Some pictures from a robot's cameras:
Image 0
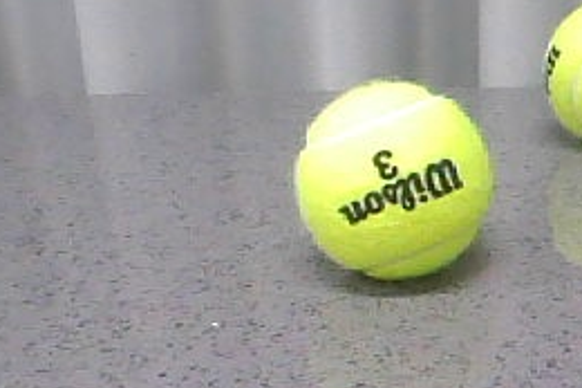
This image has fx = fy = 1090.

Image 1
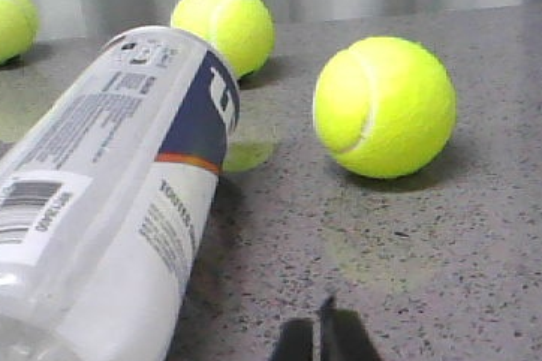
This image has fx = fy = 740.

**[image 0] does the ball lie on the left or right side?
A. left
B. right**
B.

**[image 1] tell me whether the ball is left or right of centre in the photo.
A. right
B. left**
A.

